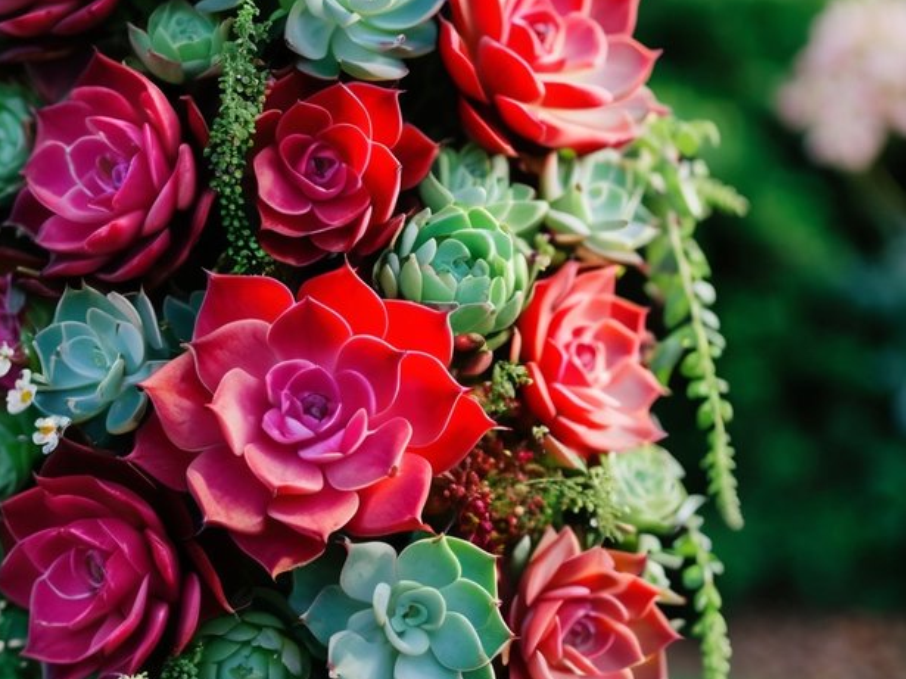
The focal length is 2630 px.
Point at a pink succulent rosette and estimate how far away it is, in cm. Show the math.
Position in the image: (308, 414)
Opposite edges: (140, 435), (473, 396)
Size in the image = √((473 - 140)² + (435 - 396)²) = 335 px
True size ≈ 13.5 cm
Depth = focal length × true size / size in the image = 2630 × 13.5 / 335 = 106.0 cm
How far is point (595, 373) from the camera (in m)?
1.16
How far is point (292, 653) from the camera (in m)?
1.09
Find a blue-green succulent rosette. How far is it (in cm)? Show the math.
Position in the image: (407, 629)
Opposite edges: (293, 598), (498, 654)
Size in the image = √((498 - 293)² + (654 - 598)²) = 213 px
True size ≈ 8.6 cm
Depth = focal length × true size / size in the image = 2630 × 8.6 / 213 = 106.2 cm
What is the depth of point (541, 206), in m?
1.14
